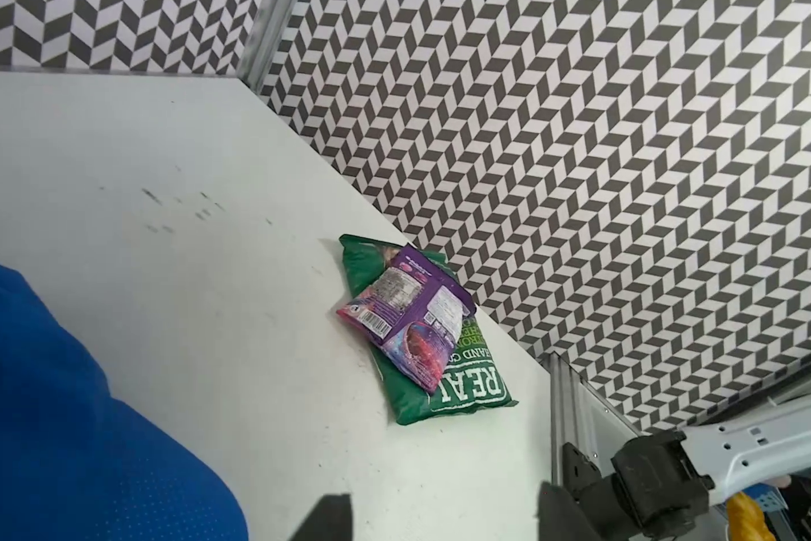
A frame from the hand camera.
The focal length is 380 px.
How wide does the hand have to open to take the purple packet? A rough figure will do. 12 cm.
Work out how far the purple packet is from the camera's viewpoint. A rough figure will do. 45 cm.
